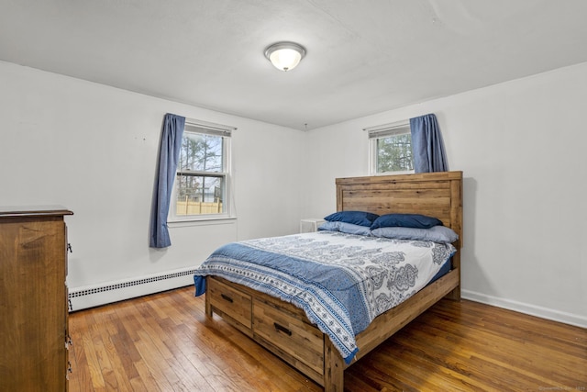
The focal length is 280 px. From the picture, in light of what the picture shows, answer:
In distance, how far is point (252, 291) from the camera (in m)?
2.24

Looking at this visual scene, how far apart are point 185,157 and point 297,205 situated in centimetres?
216

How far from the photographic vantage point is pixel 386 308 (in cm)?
194

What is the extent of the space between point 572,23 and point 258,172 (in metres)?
3.72

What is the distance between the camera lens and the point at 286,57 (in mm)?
2291

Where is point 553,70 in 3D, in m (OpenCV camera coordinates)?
(2.53, -1.22, 2.74)

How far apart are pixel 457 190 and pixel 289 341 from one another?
98.0 inches

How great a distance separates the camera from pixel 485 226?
3.16 meters

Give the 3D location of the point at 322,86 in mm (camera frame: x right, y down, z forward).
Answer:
(324, -1224, 3158)

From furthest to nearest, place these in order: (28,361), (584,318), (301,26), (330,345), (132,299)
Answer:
(132,299) > (584,318) > (301,26) > (330,345) > (28,361)

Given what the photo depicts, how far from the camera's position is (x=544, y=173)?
280 centimetres

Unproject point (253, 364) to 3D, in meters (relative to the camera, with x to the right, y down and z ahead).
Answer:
(-0.28, 1.19, 1.99)

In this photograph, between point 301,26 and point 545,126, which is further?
point 545,126

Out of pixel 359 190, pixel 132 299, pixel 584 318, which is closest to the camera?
pixel 584 318

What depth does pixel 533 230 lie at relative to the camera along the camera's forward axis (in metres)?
2.86

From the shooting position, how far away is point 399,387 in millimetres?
1741

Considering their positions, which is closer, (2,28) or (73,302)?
(2,28)

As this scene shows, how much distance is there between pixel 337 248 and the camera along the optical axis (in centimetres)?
266

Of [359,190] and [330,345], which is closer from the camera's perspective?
[330,345]

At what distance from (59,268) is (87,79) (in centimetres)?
259

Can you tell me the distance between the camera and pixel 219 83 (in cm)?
306

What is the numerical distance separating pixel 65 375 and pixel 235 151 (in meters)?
3.38

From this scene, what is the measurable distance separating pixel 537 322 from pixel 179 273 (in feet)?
12.8
